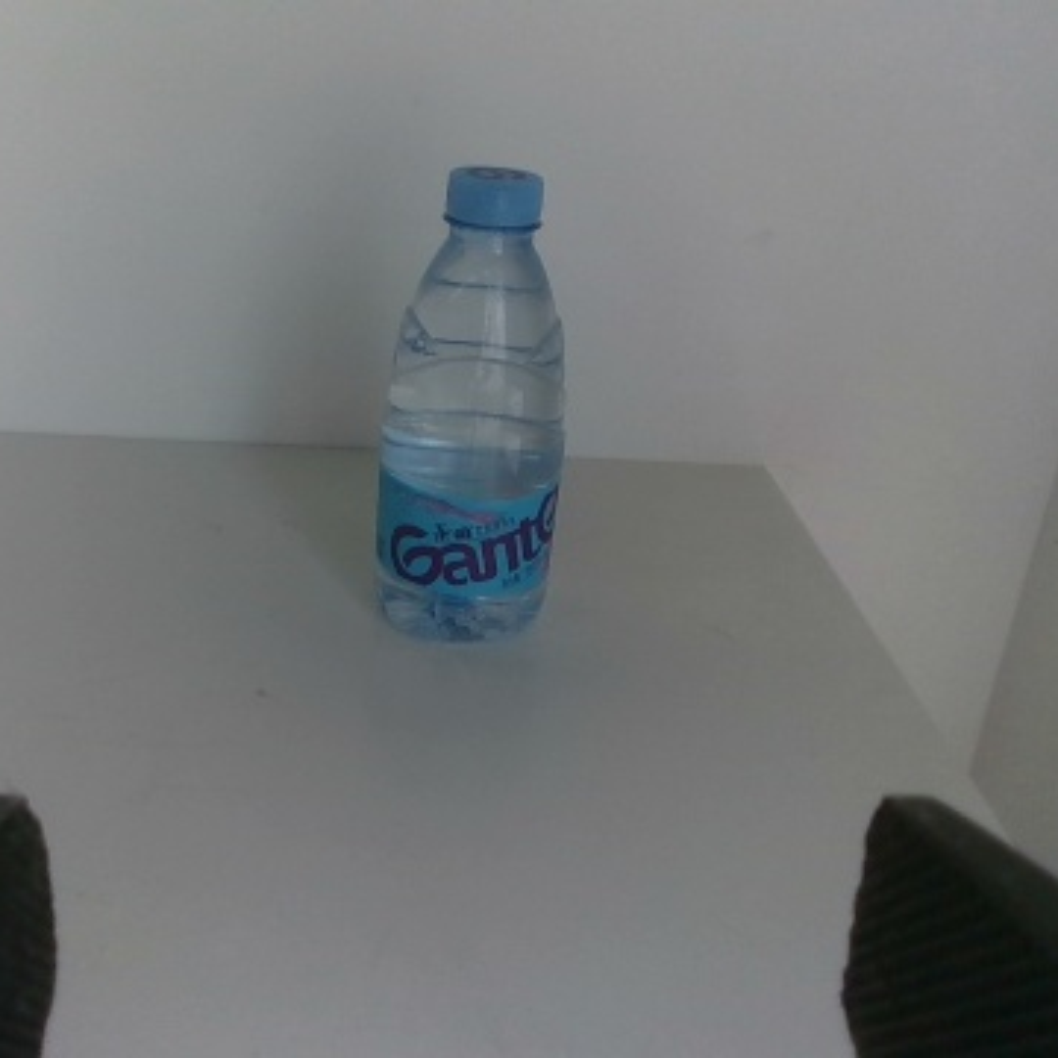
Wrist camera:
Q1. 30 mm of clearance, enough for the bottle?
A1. no

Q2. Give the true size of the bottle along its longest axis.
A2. 171 mm, roughly.

